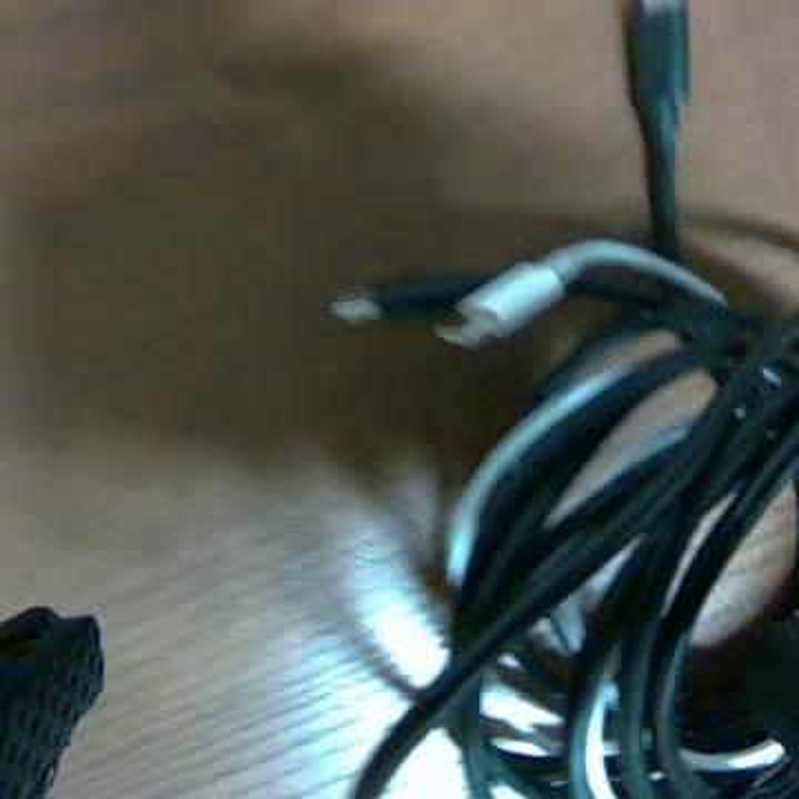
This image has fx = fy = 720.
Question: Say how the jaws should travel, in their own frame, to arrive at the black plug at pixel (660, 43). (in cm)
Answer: right by 5.0cm, up by 7.4cm, forward by 10.2cm

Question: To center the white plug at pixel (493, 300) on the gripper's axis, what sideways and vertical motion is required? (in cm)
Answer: right by 1.4cm, up by 2.5cm

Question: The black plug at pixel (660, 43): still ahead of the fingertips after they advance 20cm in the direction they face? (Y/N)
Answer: N

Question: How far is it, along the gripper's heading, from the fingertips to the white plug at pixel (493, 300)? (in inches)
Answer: ~2.9in

